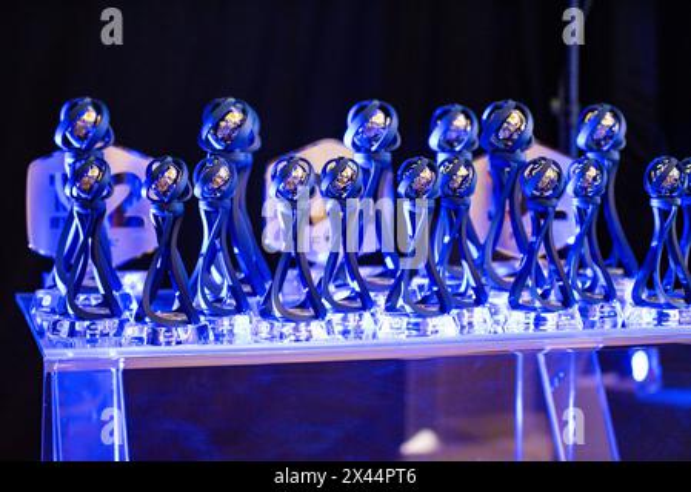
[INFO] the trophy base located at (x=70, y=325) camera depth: 2.27 m
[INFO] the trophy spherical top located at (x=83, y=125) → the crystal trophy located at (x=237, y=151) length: 0.24 m
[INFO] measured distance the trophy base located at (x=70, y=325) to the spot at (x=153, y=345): 0.13 m
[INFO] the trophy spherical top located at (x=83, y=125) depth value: 2.33 m
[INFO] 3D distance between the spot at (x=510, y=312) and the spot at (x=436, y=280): 0.14 m
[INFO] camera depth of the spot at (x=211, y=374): 2.21 m
